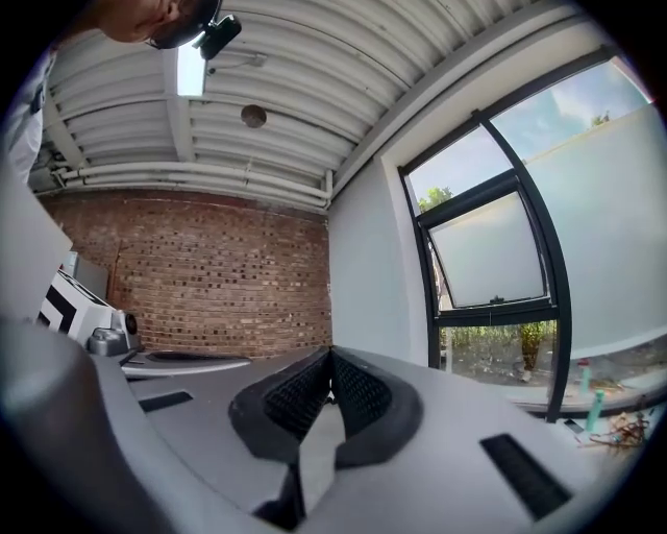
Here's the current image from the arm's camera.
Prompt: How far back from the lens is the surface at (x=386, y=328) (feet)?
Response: 3.8

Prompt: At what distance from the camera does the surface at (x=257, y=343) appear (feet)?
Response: 4.8

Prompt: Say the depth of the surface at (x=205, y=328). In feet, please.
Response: 4.1

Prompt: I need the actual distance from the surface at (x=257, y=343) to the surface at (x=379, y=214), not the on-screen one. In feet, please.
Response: 5.7

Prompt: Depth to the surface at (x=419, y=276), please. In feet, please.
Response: 3.8

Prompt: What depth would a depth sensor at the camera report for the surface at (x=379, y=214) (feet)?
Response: 4.3

